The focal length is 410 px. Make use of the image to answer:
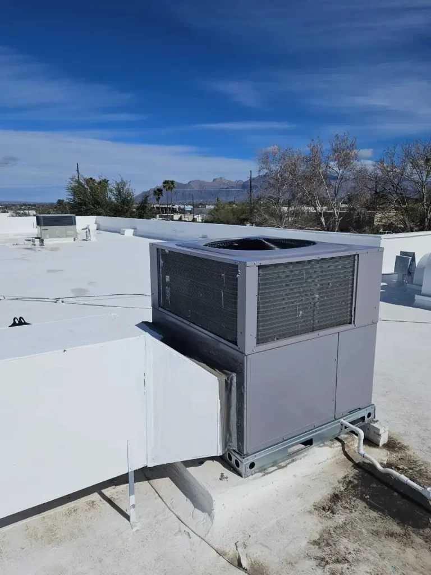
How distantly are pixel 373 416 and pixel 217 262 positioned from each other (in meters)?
1.53

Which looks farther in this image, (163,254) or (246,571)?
(163,254)

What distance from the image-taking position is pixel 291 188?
24781mm

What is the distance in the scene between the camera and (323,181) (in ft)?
78.1

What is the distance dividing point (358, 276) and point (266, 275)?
0.69 meters

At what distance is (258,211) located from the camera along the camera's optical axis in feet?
84.0

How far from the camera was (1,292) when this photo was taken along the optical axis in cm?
700

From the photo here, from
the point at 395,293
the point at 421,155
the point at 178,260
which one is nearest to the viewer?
the point at 178,260

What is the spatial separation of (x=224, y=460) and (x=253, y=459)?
23 centimetres

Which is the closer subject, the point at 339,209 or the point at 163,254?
the point at 163,254

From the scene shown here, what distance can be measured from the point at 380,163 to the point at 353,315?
20.4 metres

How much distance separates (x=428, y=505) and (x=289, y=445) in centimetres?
73

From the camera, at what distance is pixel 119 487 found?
226 cm

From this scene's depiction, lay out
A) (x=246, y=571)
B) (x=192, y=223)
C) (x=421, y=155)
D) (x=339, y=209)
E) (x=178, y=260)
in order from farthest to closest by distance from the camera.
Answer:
(x=339, y=209) → (x=421, y=155) → (x=192, y=223) → (x=178, y=260) → (x=246, y=571)

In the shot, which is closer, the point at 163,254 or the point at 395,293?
the point at 163,254

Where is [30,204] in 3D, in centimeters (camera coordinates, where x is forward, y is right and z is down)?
(5750, -2573, -1160)

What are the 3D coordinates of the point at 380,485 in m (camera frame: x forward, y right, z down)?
(2.26, 0.90, 1.08)

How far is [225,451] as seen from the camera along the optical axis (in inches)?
86.8

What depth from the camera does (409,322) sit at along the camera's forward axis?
545 centimetres

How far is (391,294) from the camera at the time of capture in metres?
7.08

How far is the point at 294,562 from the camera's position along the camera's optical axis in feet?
5.79

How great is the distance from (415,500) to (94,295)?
18.8 ft

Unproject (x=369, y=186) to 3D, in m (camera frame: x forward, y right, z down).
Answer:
(21.73, 8.10, -5.33)
